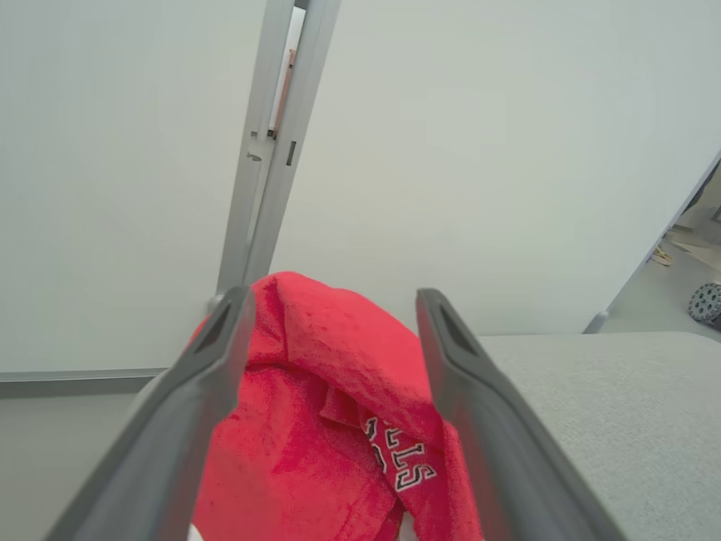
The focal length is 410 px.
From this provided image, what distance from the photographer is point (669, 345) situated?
733 mm

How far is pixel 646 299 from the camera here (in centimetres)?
195.6

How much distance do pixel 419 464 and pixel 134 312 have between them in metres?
0.533

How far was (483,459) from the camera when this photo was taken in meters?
0.070

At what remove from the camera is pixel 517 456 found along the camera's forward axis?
0.066m

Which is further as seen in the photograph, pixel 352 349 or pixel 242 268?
pixel 242 268

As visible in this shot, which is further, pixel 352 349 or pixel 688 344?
pixel 688 344

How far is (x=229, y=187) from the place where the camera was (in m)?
0.550

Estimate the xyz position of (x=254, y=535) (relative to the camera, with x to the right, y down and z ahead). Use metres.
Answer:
(-0.055, 0.140, 0.208)

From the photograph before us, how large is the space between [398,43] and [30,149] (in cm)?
47.3

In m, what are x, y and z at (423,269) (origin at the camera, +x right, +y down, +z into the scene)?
(0.117, -0.001, 0.782)

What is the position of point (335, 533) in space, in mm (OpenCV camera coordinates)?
(-13, 133, 203)

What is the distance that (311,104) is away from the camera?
536 mm

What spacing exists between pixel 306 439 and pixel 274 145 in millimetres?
428

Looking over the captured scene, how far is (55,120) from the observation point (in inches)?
16.54

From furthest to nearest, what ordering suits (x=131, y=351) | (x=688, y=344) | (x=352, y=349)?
(x=688, y=344)
(x=131, y=351)
(x=352, y=349)

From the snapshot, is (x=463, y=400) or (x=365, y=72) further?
(x=365, y=72)

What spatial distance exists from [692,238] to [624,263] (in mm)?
3680

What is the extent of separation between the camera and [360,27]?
1.656 ft

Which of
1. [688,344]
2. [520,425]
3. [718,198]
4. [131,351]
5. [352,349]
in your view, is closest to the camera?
[520,425]

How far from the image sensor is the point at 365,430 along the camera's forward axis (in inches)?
9.39

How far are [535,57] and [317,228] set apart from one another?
417 mm

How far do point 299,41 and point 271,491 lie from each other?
0.494 metres
